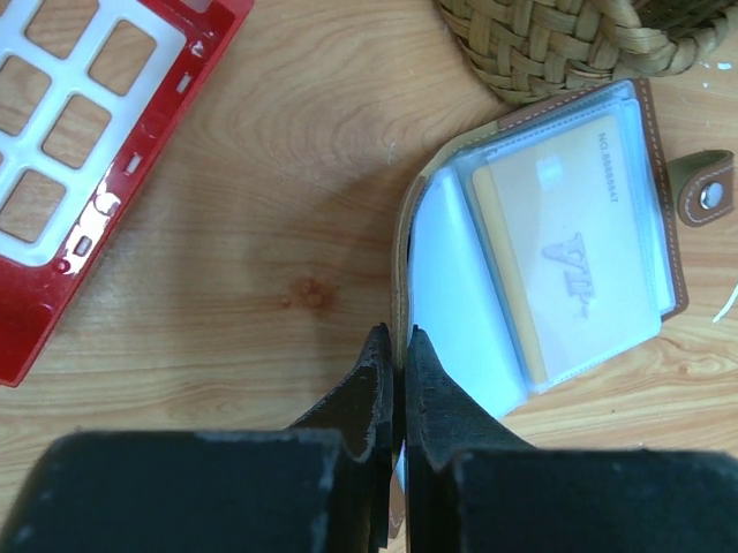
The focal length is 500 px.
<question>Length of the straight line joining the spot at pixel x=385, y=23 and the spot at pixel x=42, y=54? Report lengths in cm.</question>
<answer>9.0 centimeters</answer>
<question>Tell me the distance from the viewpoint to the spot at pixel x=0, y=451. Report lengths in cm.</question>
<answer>13.9 centimeters</answer>
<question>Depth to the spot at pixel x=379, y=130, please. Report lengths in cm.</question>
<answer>15.6 centimeters</answer>
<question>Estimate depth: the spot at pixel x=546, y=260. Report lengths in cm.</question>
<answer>16.1 centimeters</answer>
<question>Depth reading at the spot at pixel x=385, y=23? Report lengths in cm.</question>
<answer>15.0 centimeters</answer>
